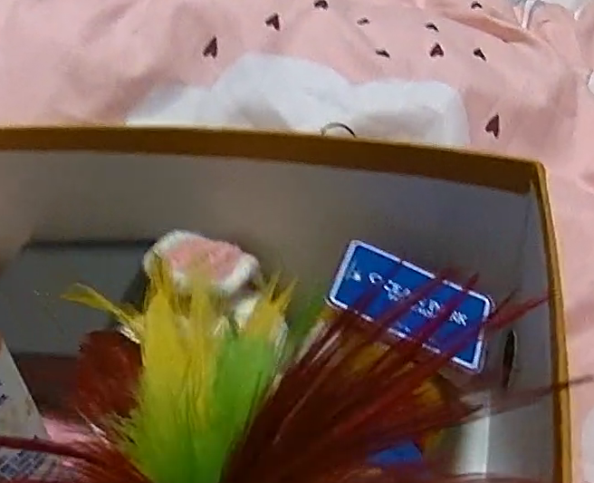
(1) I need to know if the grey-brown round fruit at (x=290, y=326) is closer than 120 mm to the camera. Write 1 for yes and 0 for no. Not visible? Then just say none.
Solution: none
